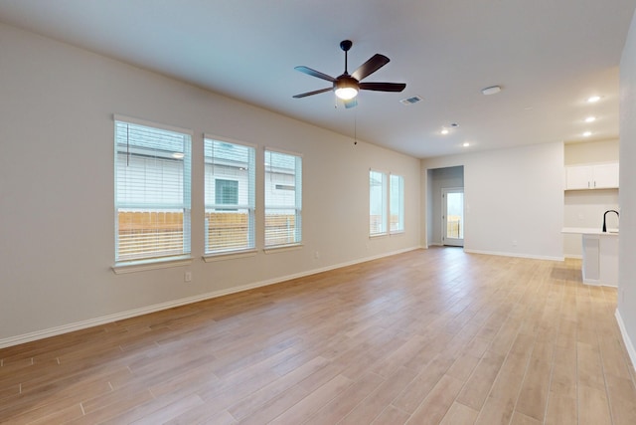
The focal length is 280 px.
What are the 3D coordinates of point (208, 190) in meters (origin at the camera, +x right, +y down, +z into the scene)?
(-1.62, -0.32, 4.20)

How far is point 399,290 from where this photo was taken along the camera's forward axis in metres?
4.58

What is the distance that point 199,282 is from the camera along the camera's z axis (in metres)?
4.07

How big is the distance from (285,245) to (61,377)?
11.2 feet

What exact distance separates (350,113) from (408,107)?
100cm

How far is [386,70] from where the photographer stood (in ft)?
11.4

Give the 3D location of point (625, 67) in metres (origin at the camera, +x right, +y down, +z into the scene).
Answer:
(3.19, -1.50, 2.95)

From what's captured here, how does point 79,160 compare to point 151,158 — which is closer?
point 79,160

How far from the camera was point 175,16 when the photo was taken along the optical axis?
257cm

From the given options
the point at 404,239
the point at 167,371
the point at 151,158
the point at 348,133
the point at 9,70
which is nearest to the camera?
the point at 167,371

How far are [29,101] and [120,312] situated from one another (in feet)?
7.89

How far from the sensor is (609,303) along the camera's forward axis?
152 inches

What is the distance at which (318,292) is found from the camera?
4.47m

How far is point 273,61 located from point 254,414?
11.1ft

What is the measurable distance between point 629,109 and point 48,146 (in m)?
5.71

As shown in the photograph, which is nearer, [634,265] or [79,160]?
[634,265]

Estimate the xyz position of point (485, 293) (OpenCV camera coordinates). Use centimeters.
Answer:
(257, 124, 437)

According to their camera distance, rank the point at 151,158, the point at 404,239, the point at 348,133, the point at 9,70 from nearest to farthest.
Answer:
1. the point at 9,70
2. the point at 151,158
3. the point at 348,133
4. the point at 404,239

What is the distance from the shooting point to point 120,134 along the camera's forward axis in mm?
3430

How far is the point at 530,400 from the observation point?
1921mm

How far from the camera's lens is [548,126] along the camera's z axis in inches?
232

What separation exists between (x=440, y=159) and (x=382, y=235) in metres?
3.46

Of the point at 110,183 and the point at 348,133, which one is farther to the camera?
the point at 348,133
